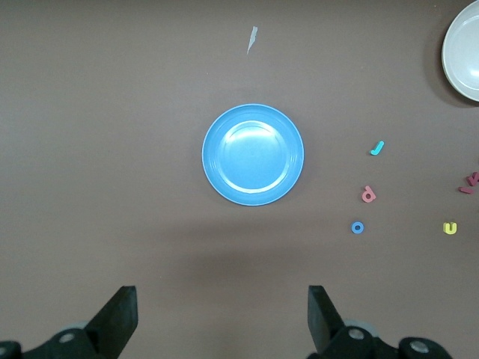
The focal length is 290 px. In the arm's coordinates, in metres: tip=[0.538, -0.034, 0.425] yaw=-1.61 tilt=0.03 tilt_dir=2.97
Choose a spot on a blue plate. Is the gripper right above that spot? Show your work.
Blue plate: at (253, 149)
Going straight down, the gripper lands at: (237, 188)
Gap right in the image ≈ 0.032 m
Gap up in the image ≈ 0.075 m
Image right, in the arm's axes = (cos(yaw), sin(yaw)) = (cos(-1.61), sin(-1.61)) = (-0.039, -0.999)
Image up, in the arm's axes = (-sin(yaw), cos(yaw)) = (0.999, -0.039)
Move = gap right × image right + gap up × image up = 0.032 × (-0.039, -0.999) + 0.075 × (0.999, -0.039) = (0.074, -0.035) m
Goal = tip + move = (0.538, -0.034) + (0.074, -0.035) = (0.612, -0.069) m
Distance to move = √(0.074² + (-0.035)²) = 0.082 m
Lined up (within 0.02 m)? 0.082 ≥ 0.02, so no
